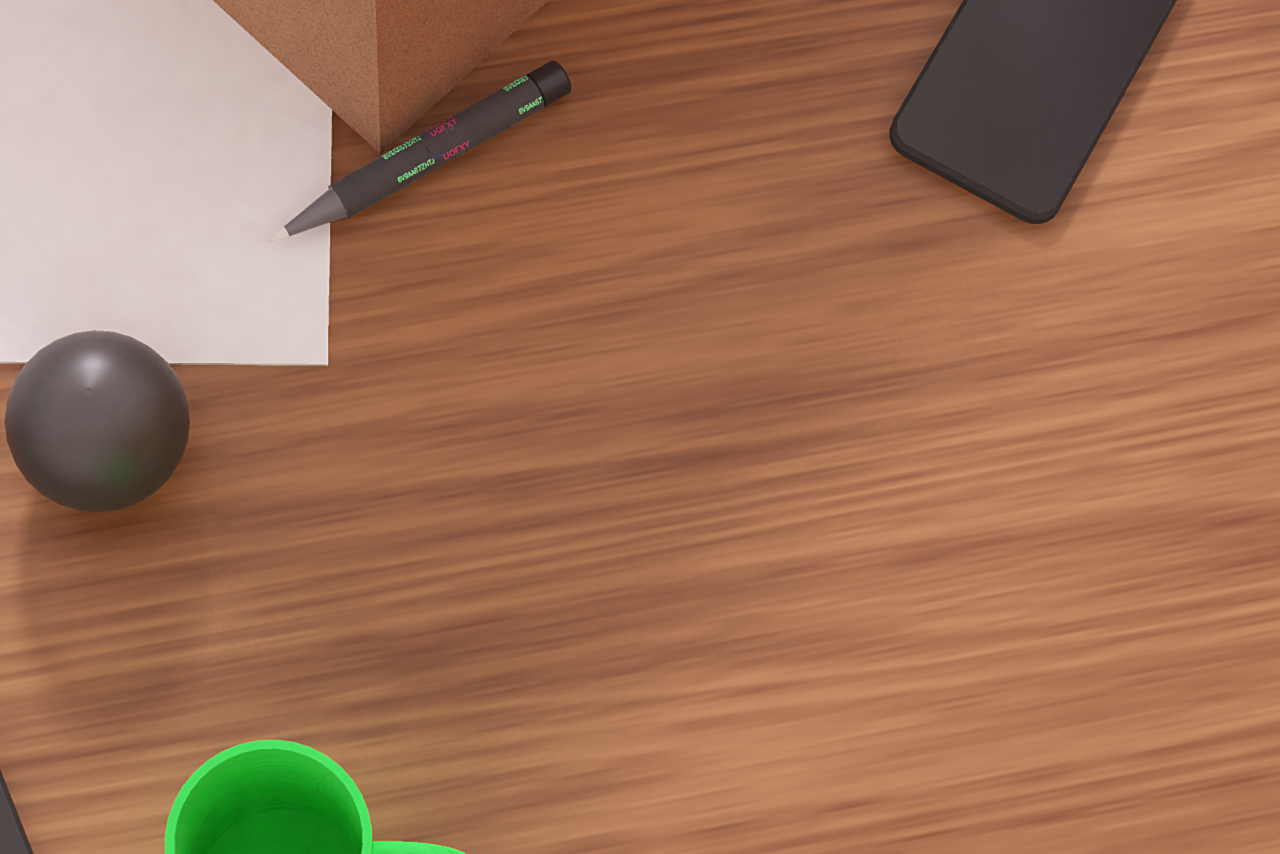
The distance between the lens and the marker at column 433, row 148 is one thousand one hundred eighty-two millimetres.
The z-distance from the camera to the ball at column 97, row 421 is one thousand eighty-eight millimetres.
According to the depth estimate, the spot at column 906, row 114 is one thousand two hundred nine millimetres from the camera.
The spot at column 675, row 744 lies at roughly one thousand one hundred thirty-one millimetres from the camera.
